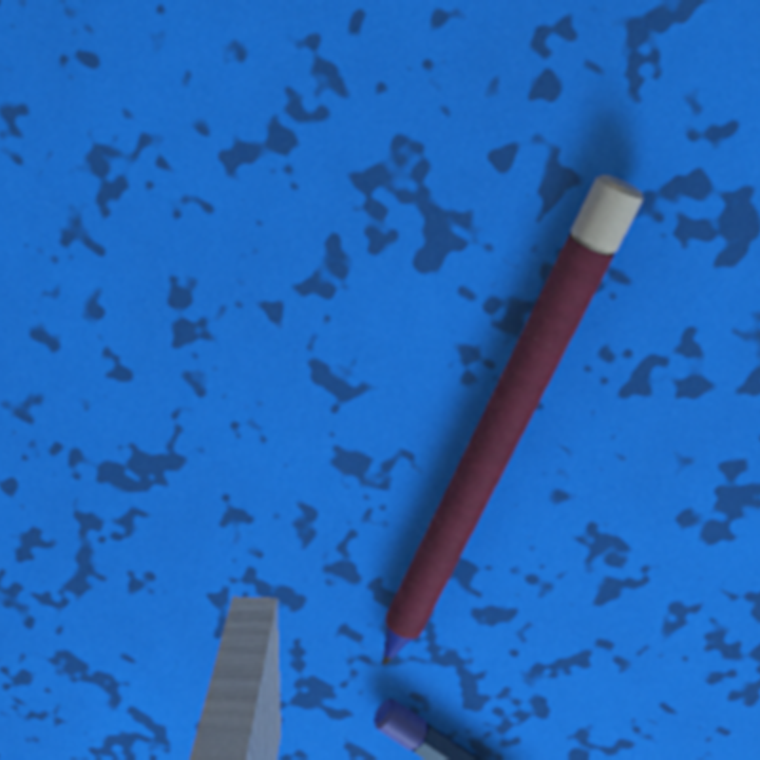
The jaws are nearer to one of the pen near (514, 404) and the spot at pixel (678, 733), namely the pen near (514, 404).
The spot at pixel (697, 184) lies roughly 110 millimeters from the fingertips.
